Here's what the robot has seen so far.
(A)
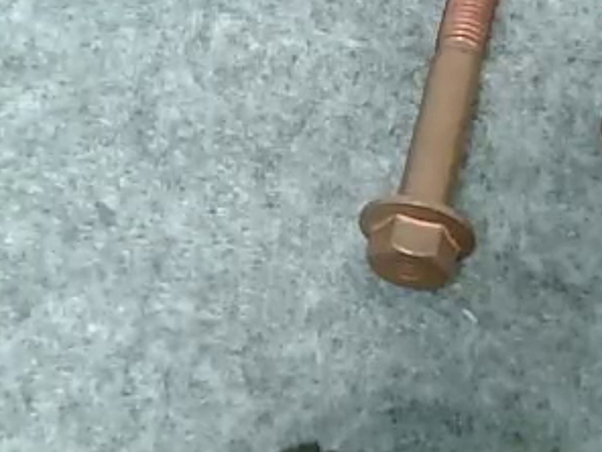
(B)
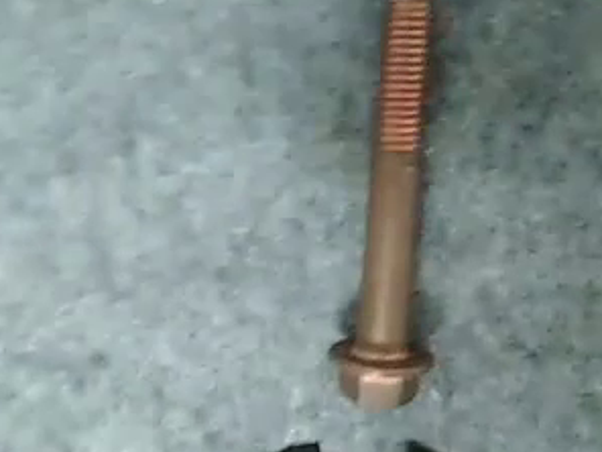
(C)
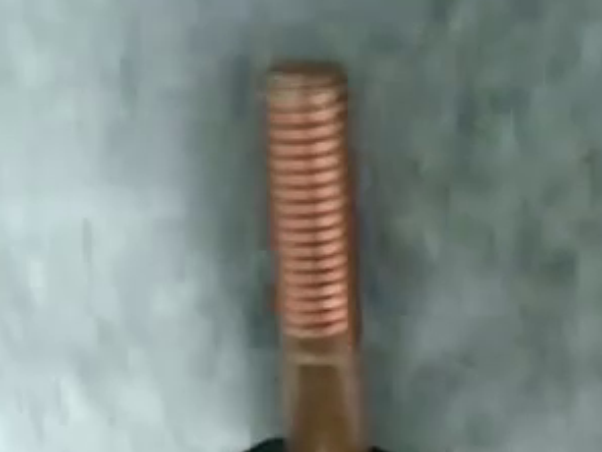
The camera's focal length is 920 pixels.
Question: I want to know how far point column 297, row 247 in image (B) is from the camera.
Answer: Close to 7.2 inches.

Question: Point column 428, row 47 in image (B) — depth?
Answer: 6.6 inches, roughly.

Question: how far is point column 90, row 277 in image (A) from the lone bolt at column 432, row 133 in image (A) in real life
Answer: Straight line: 2.6 inches.

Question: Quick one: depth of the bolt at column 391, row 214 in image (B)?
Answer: Estimated at 6.7 inches.

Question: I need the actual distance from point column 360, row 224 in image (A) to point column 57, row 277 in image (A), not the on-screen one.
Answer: roughly 2.2 inches

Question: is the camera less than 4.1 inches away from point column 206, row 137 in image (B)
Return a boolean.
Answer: False

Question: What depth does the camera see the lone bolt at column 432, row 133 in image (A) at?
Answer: 6.7 inches.

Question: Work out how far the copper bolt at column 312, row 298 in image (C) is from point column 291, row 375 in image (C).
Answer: roughly 0.4 inches

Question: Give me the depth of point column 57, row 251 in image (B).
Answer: Point column 57, row 251 in image (B) sits about 7.3 inches away.

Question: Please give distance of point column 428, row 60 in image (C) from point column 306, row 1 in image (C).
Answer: Somewhere around 0.5 inches.

